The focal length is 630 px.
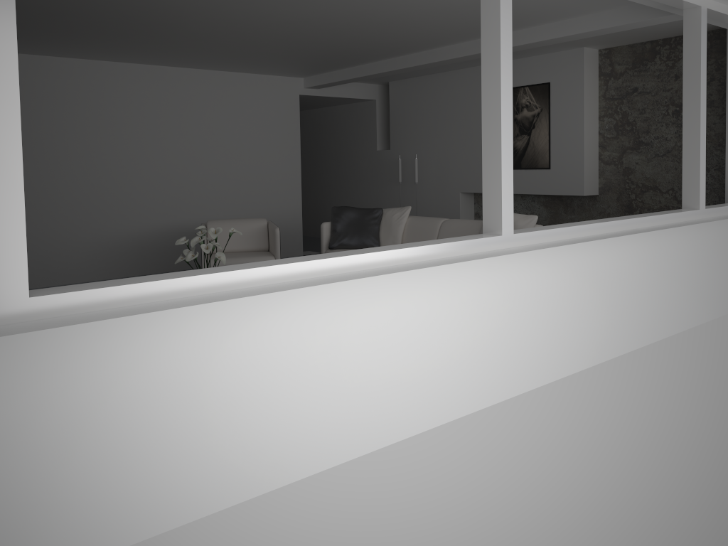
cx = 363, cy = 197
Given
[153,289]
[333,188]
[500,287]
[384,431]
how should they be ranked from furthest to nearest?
[333,188], [500,287], [384,431], [153,289]

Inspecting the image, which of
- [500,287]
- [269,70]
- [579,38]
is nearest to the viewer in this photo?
[500,287]

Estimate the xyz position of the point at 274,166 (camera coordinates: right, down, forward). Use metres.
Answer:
(-1.23, -0.43, 8.55)

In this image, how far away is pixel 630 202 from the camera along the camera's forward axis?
22.3 ft

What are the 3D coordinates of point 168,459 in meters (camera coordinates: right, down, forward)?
(-0.68, 0.90, 2.16)

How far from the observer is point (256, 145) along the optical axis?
837 centimetres

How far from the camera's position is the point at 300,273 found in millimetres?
2099

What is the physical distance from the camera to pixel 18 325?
154cm

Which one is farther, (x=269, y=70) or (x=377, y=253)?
(x=269, y=70)

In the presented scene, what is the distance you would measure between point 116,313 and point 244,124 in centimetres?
679

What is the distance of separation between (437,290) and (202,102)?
18.7 feet

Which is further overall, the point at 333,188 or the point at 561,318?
the point at 333,188

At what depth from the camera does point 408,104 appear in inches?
358

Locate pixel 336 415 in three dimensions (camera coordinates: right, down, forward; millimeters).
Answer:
(-114, 907, 2608)

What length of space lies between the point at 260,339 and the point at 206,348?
218 mm

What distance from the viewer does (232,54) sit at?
271 inches

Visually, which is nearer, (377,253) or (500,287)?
(377,253)

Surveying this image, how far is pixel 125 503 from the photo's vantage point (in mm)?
2071

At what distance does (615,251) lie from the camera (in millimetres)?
3946

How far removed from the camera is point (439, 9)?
16.6 feet

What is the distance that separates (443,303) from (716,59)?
4699mm

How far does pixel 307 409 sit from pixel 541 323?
1559mm

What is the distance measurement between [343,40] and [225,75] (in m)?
2.40
